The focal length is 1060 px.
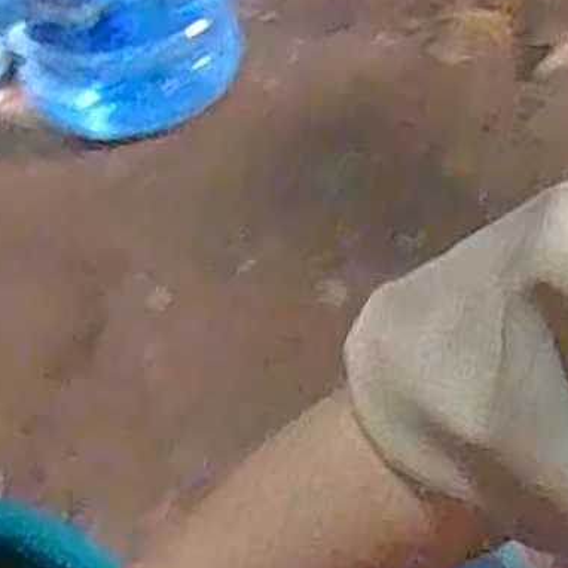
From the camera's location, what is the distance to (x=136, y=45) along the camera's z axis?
126.9 centimetres

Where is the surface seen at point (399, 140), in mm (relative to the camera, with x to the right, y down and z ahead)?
(145, -181, 1323)

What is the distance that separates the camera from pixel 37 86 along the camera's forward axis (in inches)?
51.31

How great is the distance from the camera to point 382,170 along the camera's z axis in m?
1.339

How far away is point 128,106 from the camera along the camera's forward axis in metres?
1.310

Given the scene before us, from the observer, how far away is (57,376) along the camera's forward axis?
1141mm

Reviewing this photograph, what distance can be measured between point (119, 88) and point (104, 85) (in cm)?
1.8

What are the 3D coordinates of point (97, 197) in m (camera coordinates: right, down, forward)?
(-0.214, -0.102, 1.245)

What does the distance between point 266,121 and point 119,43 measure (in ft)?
0.666

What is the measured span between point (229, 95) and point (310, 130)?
0.110 m

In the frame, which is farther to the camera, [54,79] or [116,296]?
[54,79]

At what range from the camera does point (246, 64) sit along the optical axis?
1.327m

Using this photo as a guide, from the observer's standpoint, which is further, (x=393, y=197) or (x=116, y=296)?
(x=393, y=197)

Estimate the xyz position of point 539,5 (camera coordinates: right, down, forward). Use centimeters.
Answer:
(33.0, -36.1, 133.3)

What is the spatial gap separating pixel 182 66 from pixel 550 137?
0.463m

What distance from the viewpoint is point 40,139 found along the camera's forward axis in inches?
56.70

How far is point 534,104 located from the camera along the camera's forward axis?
4.189 feet

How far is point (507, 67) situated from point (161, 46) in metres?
0.421

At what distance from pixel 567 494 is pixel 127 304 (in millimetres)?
898

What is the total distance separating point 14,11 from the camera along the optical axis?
129.9 cm
